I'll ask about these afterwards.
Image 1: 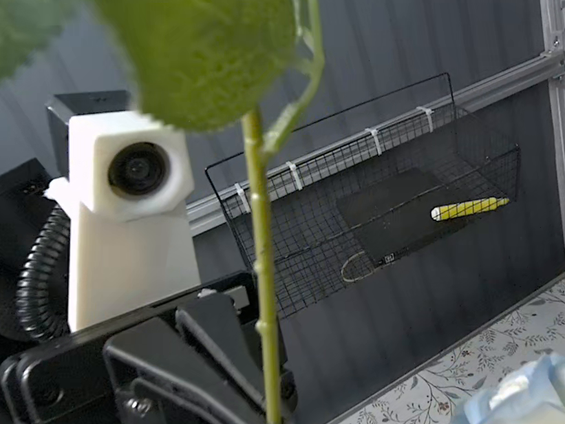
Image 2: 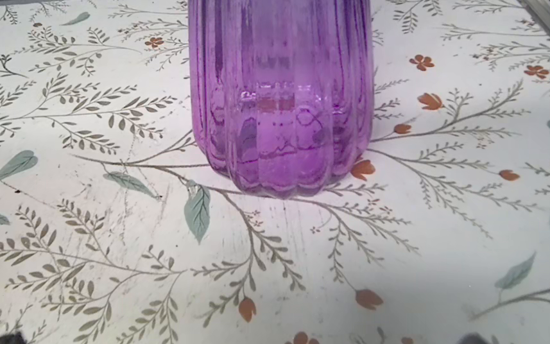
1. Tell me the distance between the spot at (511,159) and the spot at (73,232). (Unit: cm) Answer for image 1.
71.1 centimeters
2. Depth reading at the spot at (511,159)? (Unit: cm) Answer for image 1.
73.0 centimeters
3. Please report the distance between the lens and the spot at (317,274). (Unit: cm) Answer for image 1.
71.2 centimeters
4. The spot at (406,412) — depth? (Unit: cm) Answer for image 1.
68.9 centimeters
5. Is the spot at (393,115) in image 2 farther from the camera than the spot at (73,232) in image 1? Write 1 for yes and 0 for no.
1
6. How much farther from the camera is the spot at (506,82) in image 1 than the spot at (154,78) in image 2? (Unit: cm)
35.6 centimeters
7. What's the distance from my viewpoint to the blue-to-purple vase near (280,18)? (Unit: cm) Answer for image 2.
17.5 centimeters
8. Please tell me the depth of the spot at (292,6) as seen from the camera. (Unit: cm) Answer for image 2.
17.1 centimeters
